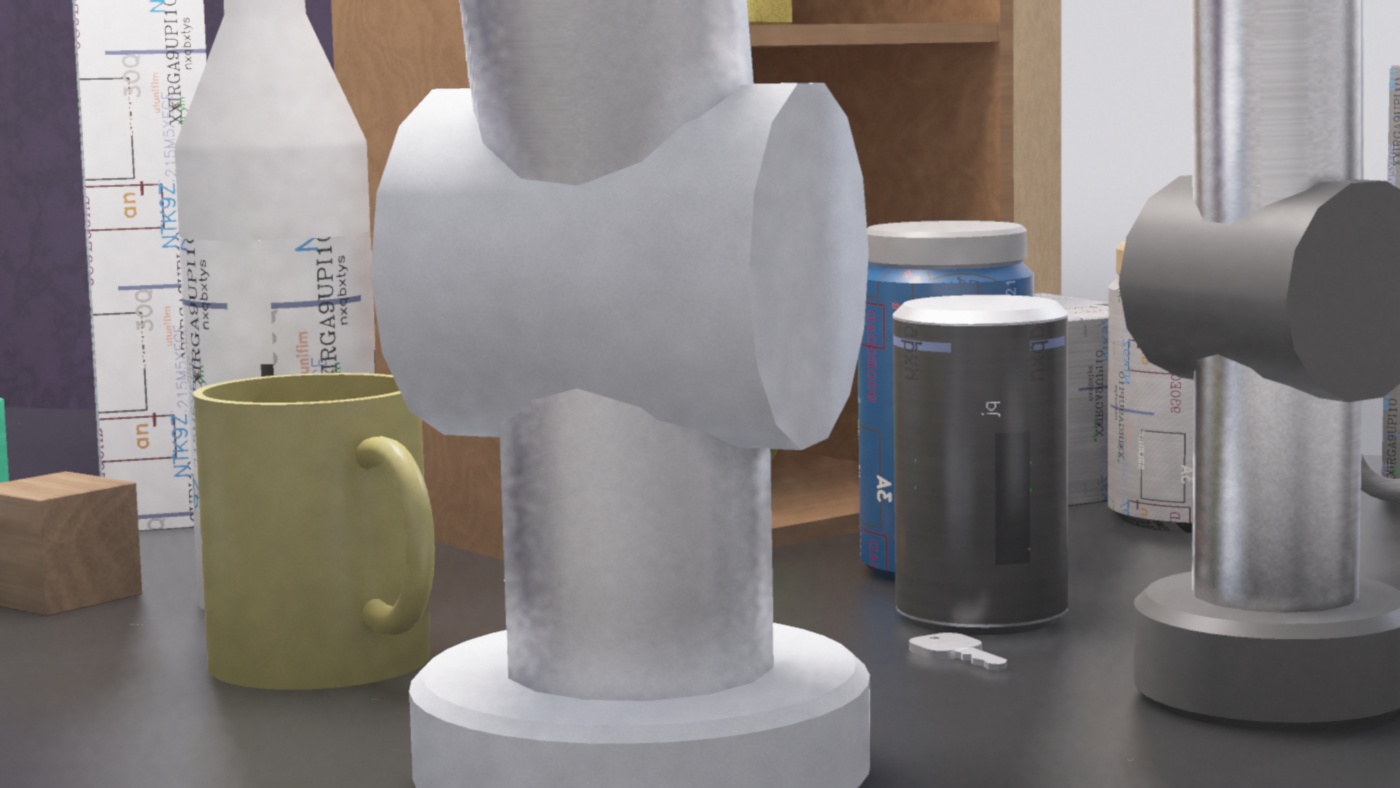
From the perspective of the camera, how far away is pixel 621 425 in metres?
0.665

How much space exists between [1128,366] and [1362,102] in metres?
0.321

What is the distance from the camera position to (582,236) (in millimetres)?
648

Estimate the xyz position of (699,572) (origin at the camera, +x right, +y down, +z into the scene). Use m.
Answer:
(0.000, 0.051, 0.675)

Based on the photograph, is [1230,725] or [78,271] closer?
[1230,725]

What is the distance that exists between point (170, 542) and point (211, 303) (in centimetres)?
20.4

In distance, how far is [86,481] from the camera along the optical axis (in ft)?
3.227

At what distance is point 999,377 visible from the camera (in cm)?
87.0

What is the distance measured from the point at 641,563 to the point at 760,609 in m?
0.046

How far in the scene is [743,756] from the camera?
655mm

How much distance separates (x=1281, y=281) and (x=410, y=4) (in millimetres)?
468

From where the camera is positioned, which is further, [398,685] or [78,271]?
[78,271]

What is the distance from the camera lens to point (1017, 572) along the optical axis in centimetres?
88.1

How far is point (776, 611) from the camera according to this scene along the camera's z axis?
93.3 cm

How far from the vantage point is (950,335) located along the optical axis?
0.871m

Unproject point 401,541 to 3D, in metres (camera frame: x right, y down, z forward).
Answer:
(-0.106, 0.052, 0.843)
